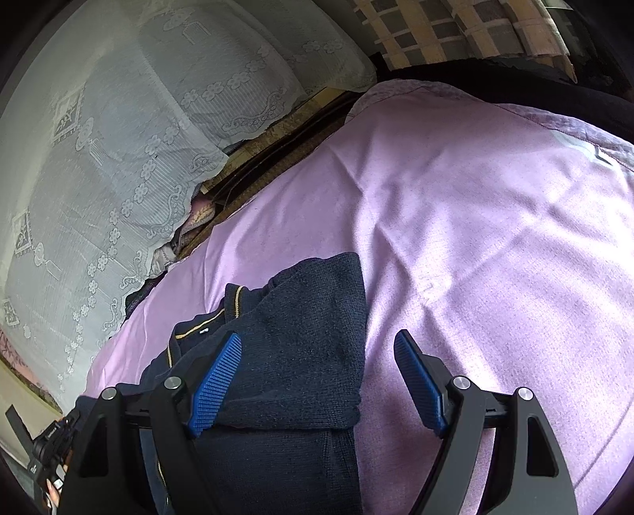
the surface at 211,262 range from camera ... 13 inches
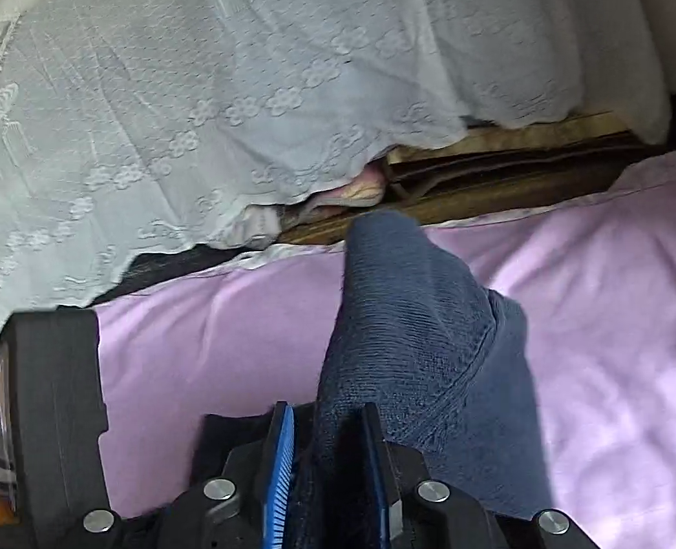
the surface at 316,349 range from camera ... 14 inches
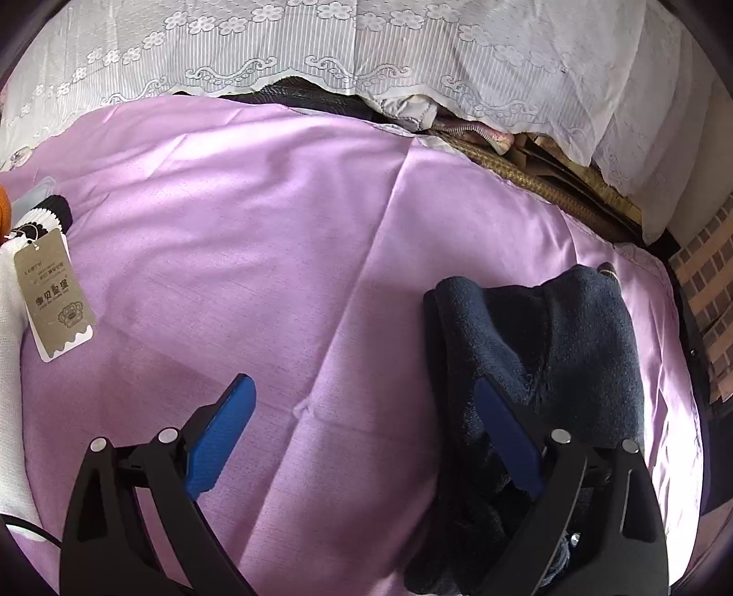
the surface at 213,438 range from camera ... 3 inches
